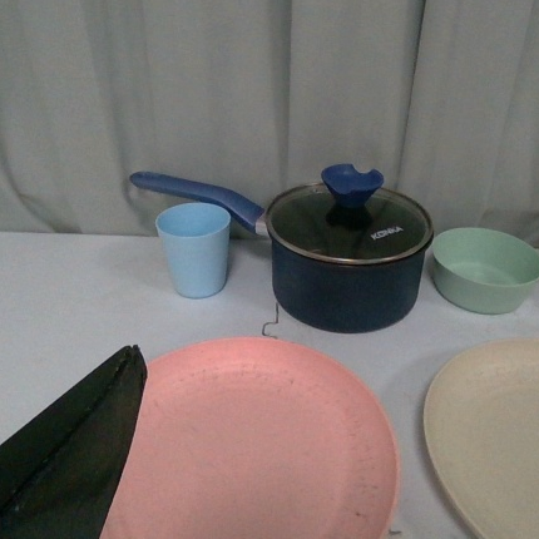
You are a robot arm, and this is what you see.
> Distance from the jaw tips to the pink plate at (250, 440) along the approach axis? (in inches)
around 7.1 in
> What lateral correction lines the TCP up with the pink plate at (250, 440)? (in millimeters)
42 mm left
